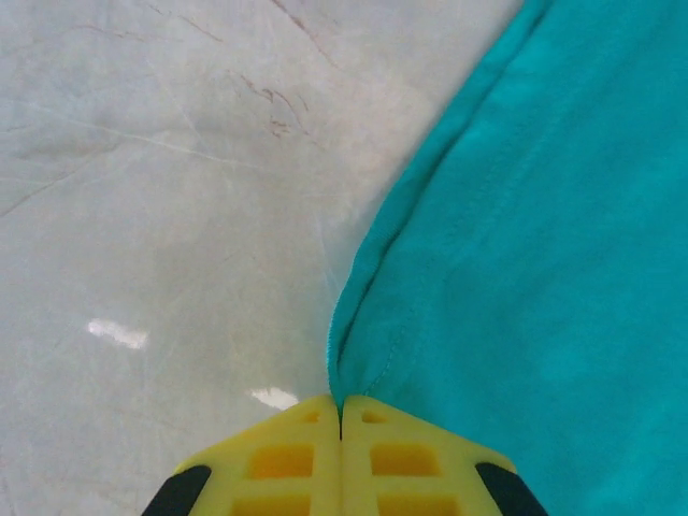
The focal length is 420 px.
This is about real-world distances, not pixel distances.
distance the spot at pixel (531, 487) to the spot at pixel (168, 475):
103 mm.
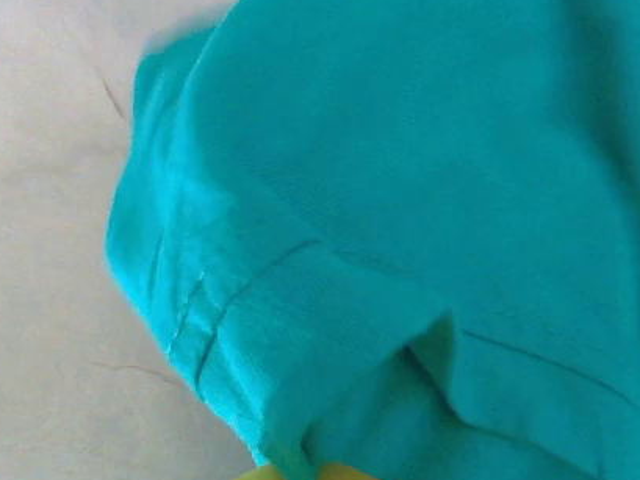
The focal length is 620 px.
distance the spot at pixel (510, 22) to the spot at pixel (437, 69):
26 mm.
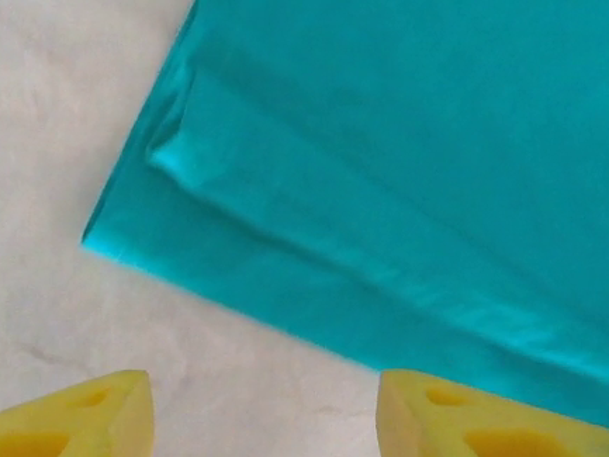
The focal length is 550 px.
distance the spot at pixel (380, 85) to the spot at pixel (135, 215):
108 mm.
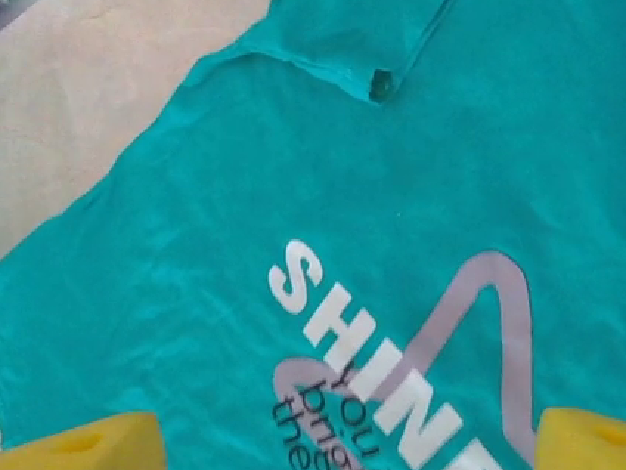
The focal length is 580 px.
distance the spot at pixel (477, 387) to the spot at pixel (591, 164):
93 mm.
